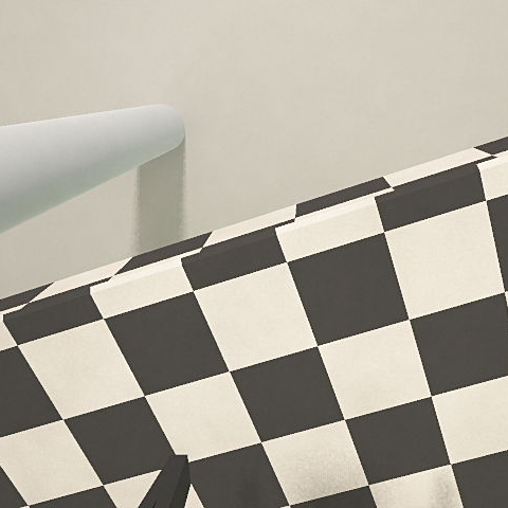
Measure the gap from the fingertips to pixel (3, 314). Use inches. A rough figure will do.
6
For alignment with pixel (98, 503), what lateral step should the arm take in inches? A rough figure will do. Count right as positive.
-4
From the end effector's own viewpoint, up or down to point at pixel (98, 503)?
down
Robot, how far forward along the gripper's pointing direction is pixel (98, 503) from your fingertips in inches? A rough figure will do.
3
